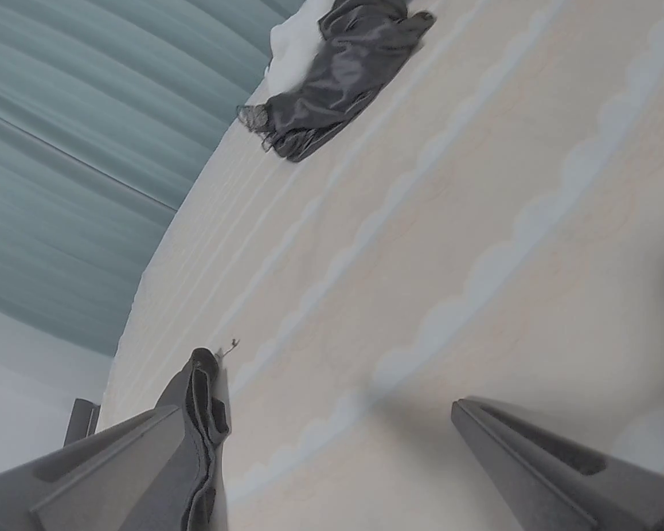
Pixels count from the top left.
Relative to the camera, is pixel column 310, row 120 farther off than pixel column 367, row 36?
Yes

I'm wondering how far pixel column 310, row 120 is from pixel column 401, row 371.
Approximately 23.7 centimeters

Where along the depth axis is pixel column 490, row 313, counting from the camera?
Approximately 10.0 centimeters

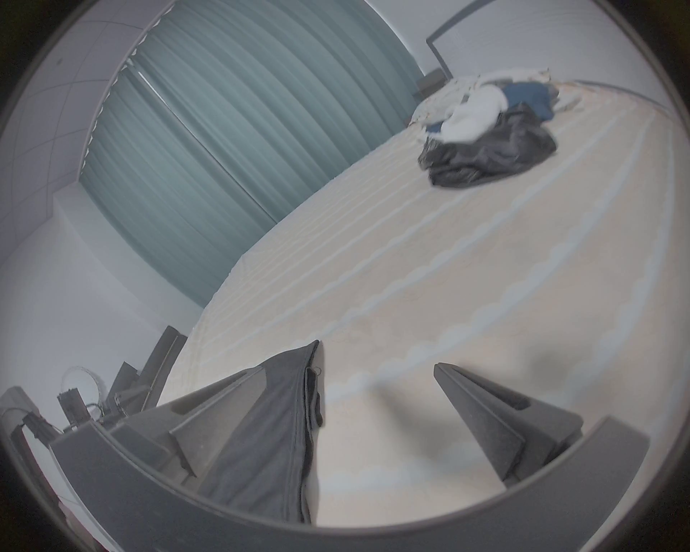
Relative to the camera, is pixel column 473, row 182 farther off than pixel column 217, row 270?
No

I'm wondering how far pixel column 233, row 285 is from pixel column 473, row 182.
Approximately 92.0 centimeters

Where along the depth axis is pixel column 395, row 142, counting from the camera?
Approximately 74.9 centimeters

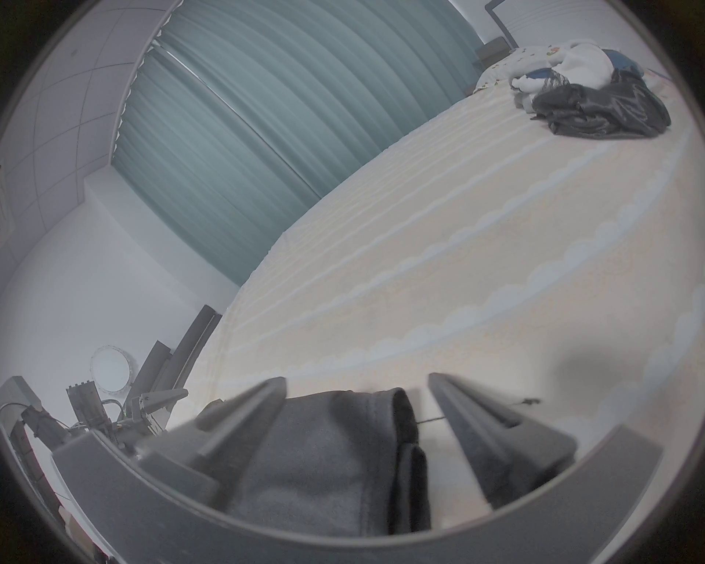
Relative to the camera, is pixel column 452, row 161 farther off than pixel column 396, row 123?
No

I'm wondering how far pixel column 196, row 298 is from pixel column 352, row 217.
Approximately 226.0 centimeters

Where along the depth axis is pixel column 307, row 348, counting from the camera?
Approximately 19.1 centimeters

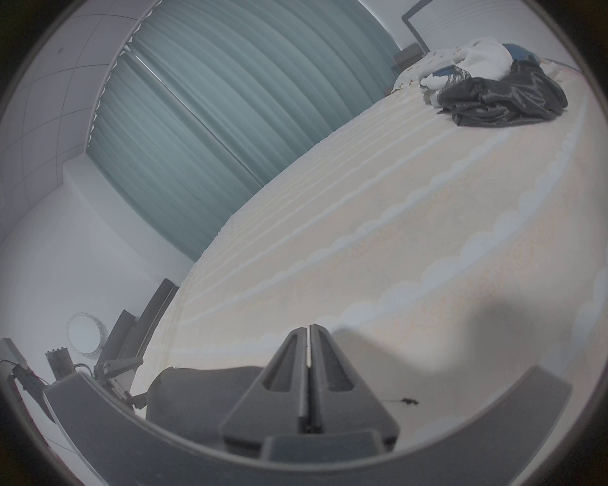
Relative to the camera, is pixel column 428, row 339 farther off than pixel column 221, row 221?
No

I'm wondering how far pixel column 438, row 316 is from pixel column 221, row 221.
Approximately 193.4 centimeters

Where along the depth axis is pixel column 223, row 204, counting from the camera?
Approximately 158.7 centimeters

